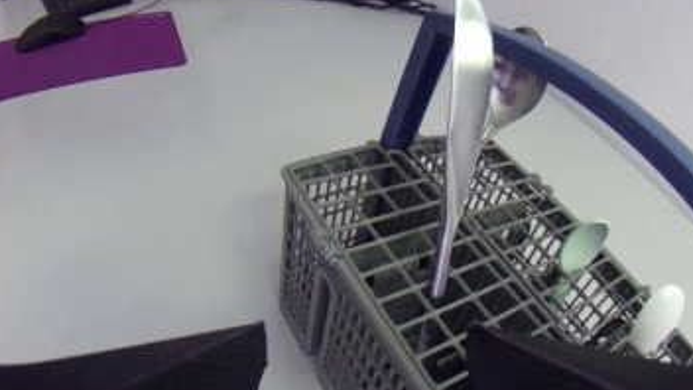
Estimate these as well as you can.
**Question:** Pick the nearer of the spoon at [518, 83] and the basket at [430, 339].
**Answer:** The basket

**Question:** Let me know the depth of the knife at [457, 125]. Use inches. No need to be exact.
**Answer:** 7 inches

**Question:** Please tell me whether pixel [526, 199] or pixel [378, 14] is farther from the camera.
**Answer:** Pixel [378, 14]

